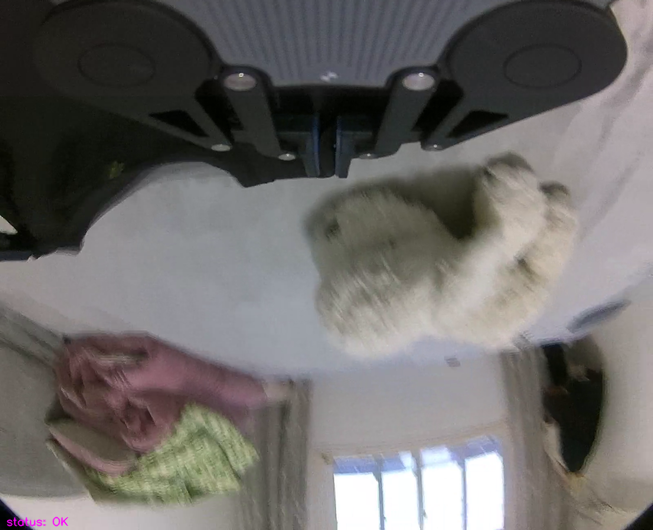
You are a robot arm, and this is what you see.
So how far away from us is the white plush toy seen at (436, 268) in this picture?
19.6 centimetres
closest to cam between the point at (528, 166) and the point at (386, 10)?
the point at (386, 10)
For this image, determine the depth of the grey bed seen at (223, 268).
32.9 centimetres
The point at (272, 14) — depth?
4.2 centimetres
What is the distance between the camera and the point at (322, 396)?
197.6 centimetres
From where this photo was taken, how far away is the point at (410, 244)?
21.6 centimetres
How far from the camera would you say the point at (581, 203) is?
24.8 centimetres
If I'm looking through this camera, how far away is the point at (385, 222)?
22.8 centimetres
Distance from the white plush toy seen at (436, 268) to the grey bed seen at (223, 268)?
23.3 centimetres
